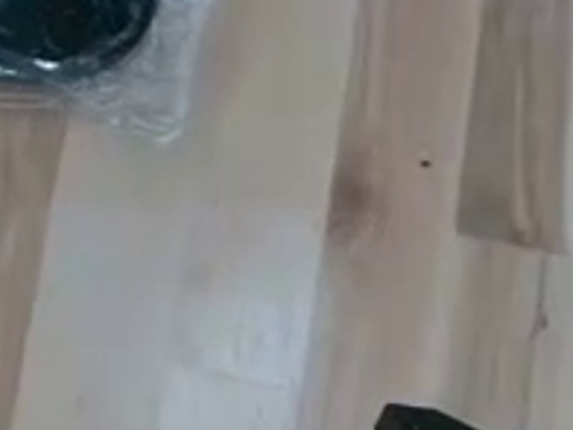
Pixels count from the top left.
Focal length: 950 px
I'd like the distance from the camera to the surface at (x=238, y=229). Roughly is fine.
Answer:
30 cm
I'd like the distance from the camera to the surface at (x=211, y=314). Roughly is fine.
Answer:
30 cm
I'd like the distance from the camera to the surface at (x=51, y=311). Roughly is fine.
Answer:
28 cm
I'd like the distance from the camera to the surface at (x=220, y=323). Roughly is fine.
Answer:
30 cm
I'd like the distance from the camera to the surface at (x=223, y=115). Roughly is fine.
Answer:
31 cm
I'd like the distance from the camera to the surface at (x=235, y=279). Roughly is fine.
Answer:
30 cm
